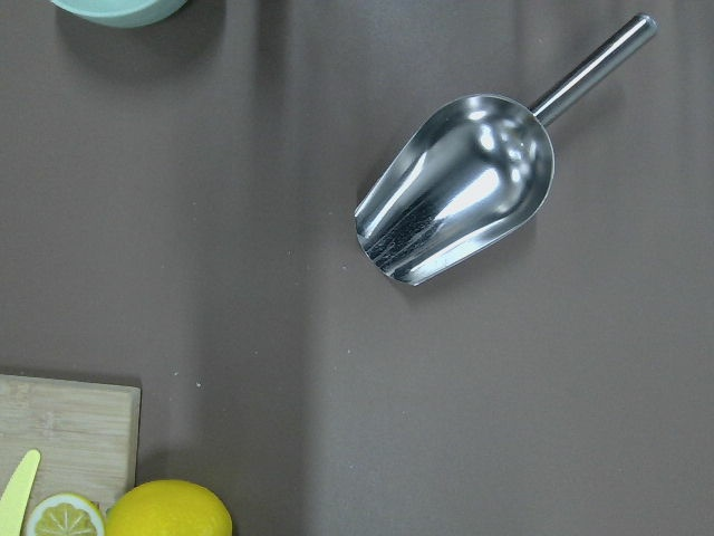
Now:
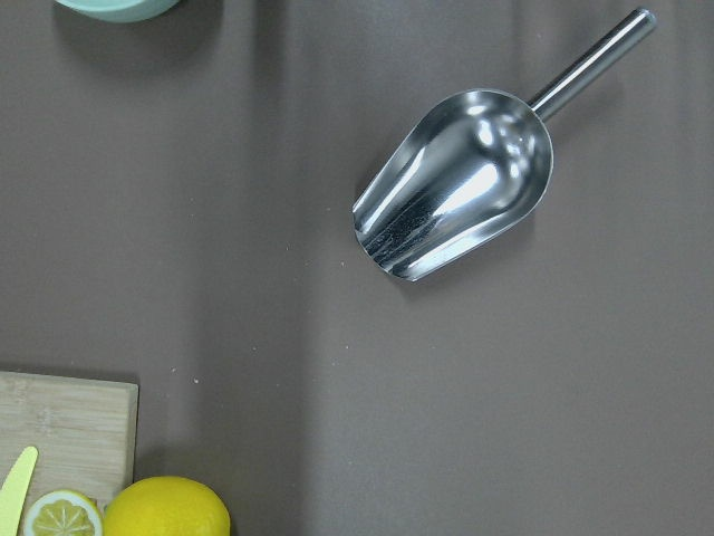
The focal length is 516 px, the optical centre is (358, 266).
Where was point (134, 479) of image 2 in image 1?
[136, 482]
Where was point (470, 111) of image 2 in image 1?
[471, 116]
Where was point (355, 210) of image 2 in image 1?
[357, 214]
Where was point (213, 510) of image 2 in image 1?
[215, 513]
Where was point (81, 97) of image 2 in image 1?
[84, 101]
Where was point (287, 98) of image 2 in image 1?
[289, 103]
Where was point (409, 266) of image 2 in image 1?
[411, 270]
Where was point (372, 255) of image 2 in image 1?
[373, 259]
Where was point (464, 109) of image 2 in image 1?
[465, 115]
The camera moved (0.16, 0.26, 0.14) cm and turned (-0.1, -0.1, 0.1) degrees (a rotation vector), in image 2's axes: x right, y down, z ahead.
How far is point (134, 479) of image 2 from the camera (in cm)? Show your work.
Match in image 1: (136, 482)
Lens distortion: small
Without the rotation = (136, 482) rotated by (0.1, 0.1, -0.1) degrees = (138, 481)
Shift in x = 138 - 134 = 4 px, too small to triangulate
Depth by eye ~ 39.4 cm
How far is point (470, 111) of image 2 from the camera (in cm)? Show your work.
Match in image 1: (471, 116)
Lens distortion: small
Without the rotation = (471, 116) rotated by (0.1, 0.1, -0.1) degrees = (472, 115)
Shift in y = 115 - 111 = 4 px, too small to triangulate
Depth by eye ~ 35.3 cm
